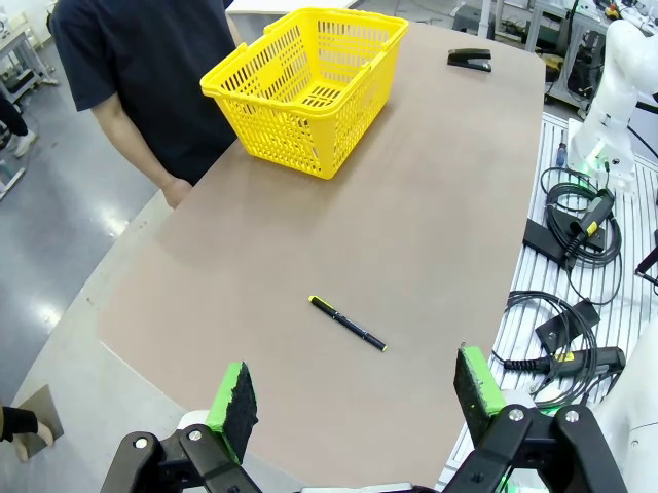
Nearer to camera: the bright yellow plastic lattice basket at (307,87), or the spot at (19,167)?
The bright yellow plastic lattice basket at (307,87)
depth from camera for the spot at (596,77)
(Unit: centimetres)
Roughly 193.4 centimetres
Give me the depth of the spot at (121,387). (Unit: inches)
Roughly 53.6 inches
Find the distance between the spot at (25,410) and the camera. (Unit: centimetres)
Roughly 117.8 centimetres
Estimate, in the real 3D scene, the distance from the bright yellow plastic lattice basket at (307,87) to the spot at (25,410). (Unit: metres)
Roughly 1.781 metres
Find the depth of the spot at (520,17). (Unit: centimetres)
Roughly 287.3 centimetres
